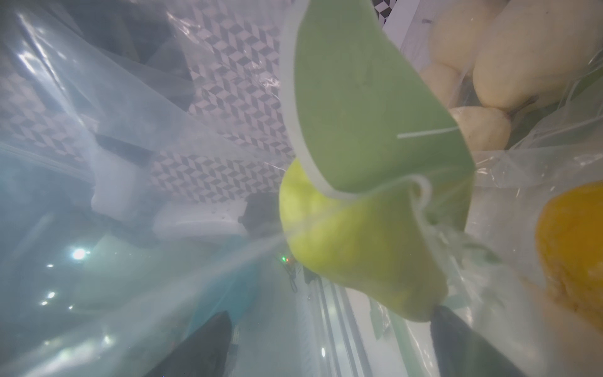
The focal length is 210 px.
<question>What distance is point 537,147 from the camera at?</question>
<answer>I'd say 0.161 meters.</answer>
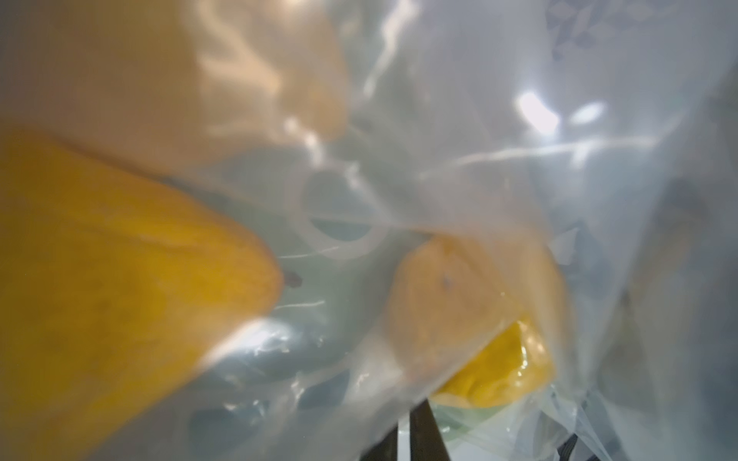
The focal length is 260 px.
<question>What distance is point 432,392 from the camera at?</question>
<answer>I'd say 0.092 meters.</answer>
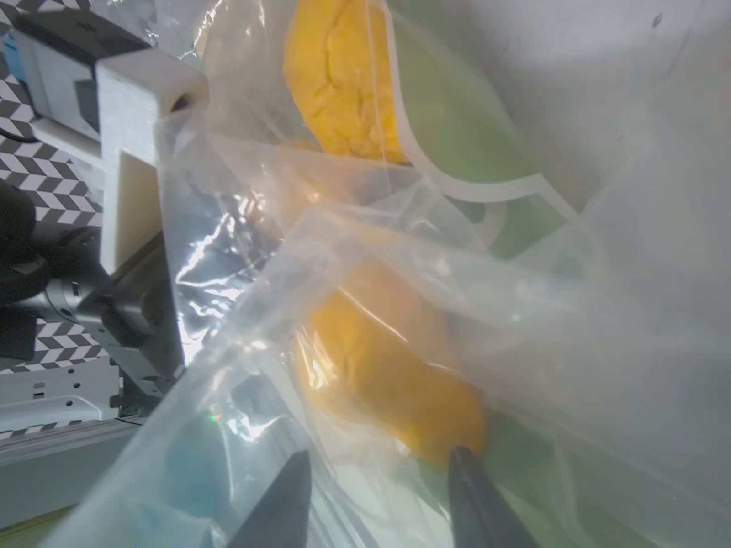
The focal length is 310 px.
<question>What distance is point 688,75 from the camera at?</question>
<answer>I'd say 0.084 meters.</answer>
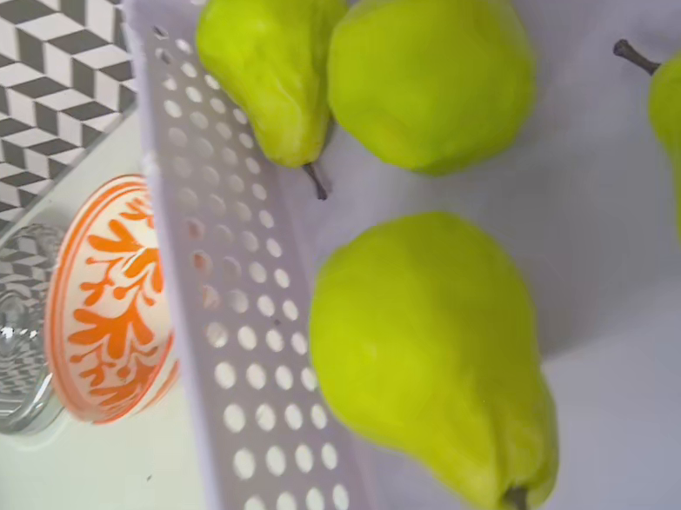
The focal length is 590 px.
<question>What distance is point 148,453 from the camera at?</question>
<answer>I'd say 0.297 meters.</answer>
